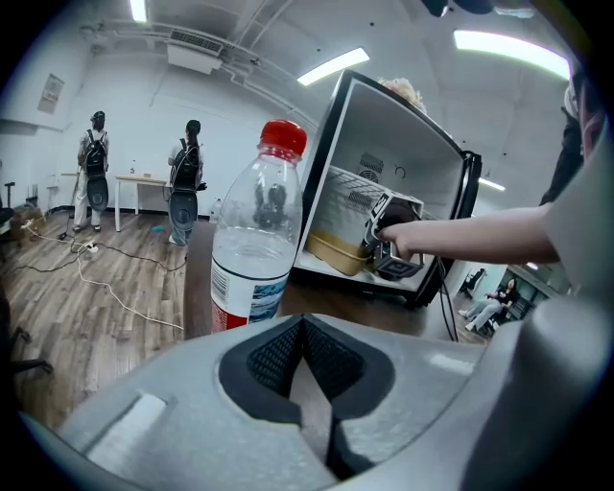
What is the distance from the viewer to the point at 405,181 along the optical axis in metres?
0.466

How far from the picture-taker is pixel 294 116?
2.710 metres

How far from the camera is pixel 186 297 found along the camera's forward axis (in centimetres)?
18.4

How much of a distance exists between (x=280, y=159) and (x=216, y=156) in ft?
10.782

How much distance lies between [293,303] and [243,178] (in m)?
0.241

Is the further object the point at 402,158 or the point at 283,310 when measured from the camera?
the point at 402,158

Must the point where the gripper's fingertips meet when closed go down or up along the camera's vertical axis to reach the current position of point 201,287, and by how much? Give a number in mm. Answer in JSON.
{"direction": "down", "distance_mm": 24}

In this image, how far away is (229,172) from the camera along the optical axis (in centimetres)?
263.6

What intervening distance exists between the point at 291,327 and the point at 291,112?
12.782 feet

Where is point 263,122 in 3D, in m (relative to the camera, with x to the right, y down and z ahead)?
(-0.877, -2.627, 2.536)

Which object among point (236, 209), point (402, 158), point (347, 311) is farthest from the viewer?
point (402, 158)

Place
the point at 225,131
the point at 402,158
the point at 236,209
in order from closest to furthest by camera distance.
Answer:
the point at 236,209 → the point at 402,158 → the point at 225,131

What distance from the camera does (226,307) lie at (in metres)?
0.095

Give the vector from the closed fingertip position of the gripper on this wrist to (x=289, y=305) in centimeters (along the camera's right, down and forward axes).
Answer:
(-3.5, 6.2, 14.7)

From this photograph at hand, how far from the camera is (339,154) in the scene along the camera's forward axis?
0.430m

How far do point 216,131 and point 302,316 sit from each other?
11.344 ft

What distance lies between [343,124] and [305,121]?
138.24 inches

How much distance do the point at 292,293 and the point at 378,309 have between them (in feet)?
0.720

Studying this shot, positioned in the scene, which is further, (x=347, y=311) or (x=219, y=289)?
(x=347, y=311)

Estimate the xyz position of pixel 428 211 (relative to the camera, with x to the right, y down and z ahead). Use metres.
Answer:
(0.395, -0.102, 0.374)

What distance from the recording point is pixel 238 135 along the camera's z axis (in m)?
2.403

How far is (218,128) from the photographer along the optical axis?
212.6 cm

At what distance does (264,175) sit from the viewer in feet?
0.276

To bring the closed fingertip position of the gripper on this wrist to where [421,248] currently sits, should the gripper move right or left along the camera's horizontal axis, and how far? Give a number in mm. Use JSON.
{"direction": "right", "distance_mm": 183}

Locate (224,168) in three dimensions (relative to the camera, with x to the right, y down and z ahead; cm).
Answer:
(-160.5, -153.4, 254.6)

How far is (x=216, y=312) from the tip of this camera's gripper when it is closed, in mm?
80
